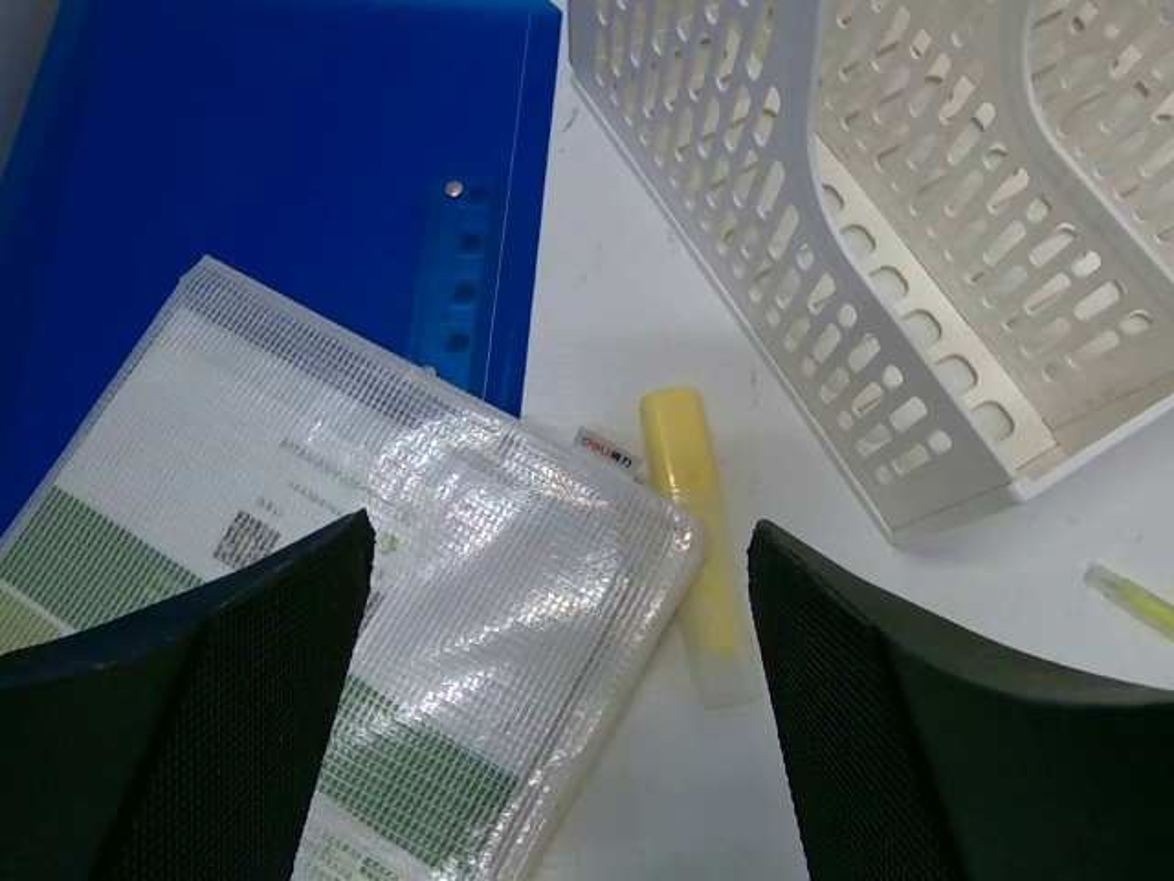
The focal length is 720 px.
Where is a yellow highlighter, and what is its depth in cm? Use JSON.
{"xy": [719, 646], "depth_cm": 25.5}
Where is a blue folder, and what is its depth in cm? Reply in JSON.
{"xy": [343, 147], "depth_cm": 31.7}
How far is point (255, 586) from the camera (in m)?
0.102
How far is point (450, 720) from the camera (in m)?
0.246
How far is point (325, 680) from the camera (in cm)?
12.4
